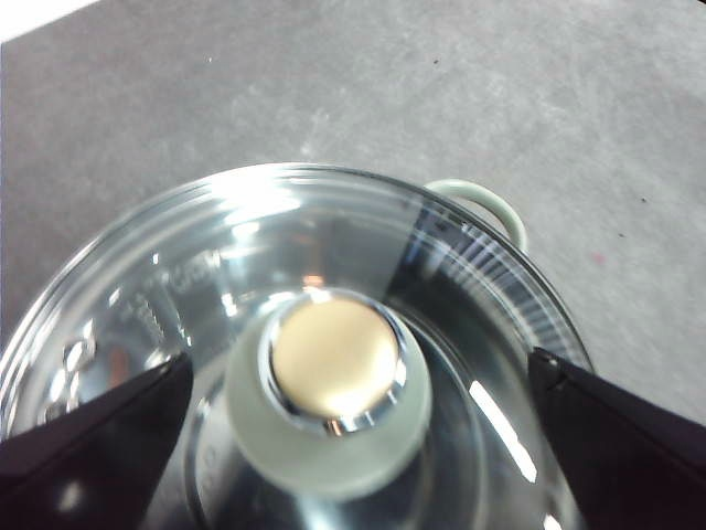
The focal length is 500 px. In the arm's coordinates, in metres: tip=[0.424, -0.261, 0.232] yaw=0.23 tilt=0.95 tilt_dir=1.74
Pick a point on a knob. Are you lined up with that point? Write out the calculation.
Knob: at (331, 400)
Spot straight below the gripper: (355, 393)
Error right in the picture ≈ -0.007 m
Error up in the picture ≈ -0.003 m
Picture right, in the arm's axes = (cos(yaw), sin(yaw)) = (cos(0.23), sin(0.23)) = (0.974, 0.228)
Picture up, in the arm's axes = (-sin(yaw), cos(yaw)) = (-0.228, 0.974)
Move = error right · picture right + error up · picture up = -0.007 · (0.974, 0.228) + (-0.003) · (-0.228, 0.974) = (-0.006, -0.005) m
Goal = tip + move = (0.424, -0.261) + (-0.006, -0.005) = (0.418, -0.266) m
Distance to move = √((-0.006)² + (-0.005)²) = 0.008 m
Lined up (within 0.02 m)? 0.008 < 0.02, so yes
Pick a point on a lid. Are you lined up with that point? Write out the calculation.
Lid: at (331, 276)
Spot straight below the gripper: (355, 393)
Error right in the picture ≈ -0.006 m
Error up in the picture ≈ 0.101 m
Picture right, in the arm's axes = (cos(yaw), sin(yaw)) = (cos(0.23), sin(0.23)) = (0.974, 0.228)
Picture up, in the arm's axes = (-sin(yaw), cos(yaw)) = (-0.228, 0.974)
Move = error right · picture right + error up · picture up = -0.006 · (0.974, 0.228) + 0.101 · (-0.228, 0.974) = (-0.029, 0.097) m
Goal = tip + move = (0.424, -0.261) + (-0.029, 0.097) = (0.395, -0.164) m
Distance to move = √((-0.029)² + 0.097²) = 0.101 m
Lined up (within 0.02 m)? 0.101 ≥ 0.02, so no
